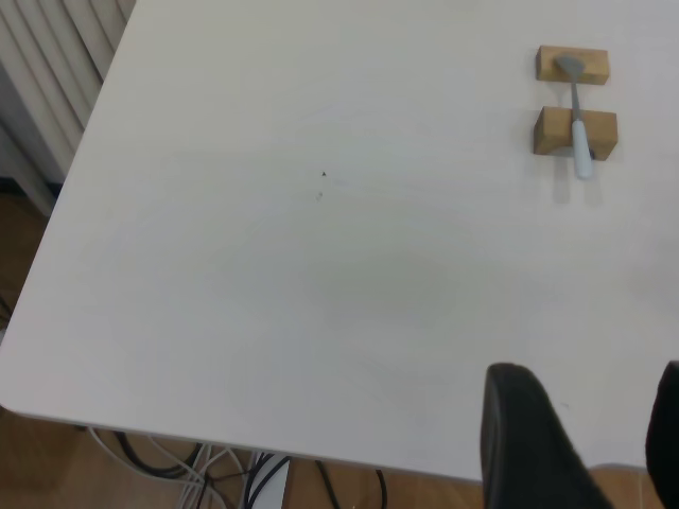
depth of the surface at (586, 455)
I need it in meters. 0.451 meters
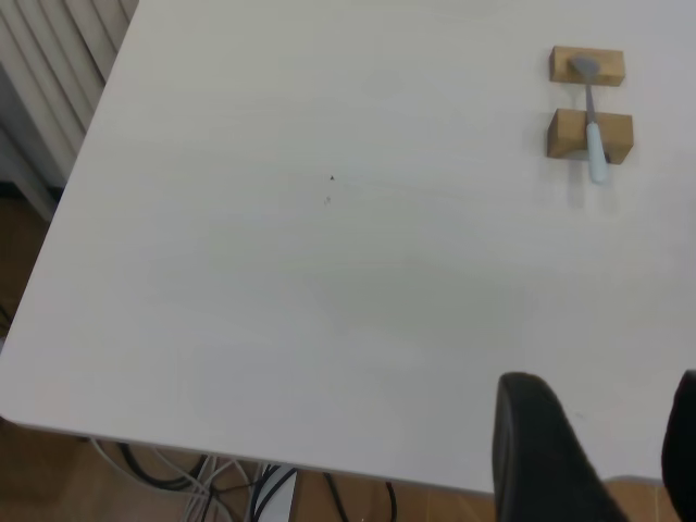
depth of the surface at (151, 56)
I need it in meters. 0.622 meters
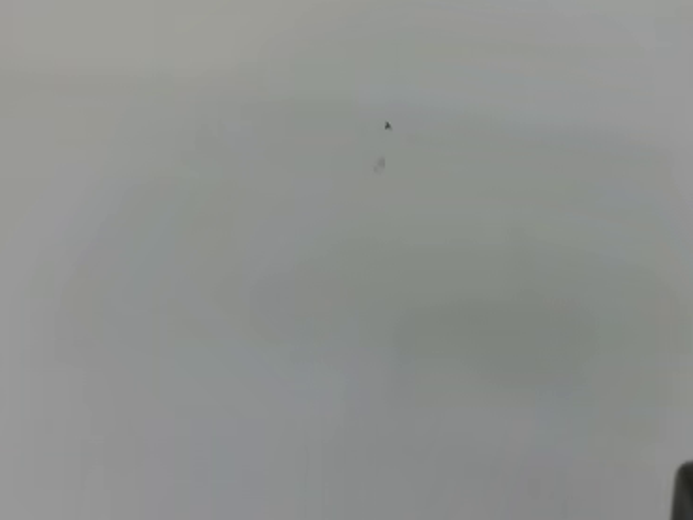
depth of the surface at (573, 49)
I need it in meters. 0.572 meters
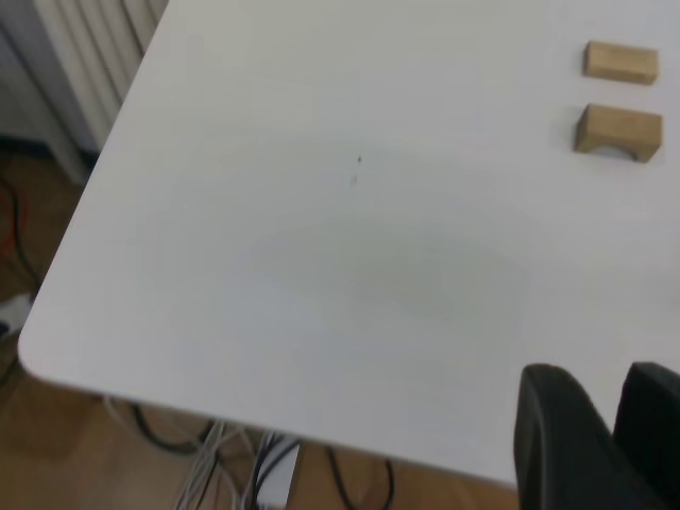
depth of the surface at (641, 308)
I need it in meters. 0.495 meters
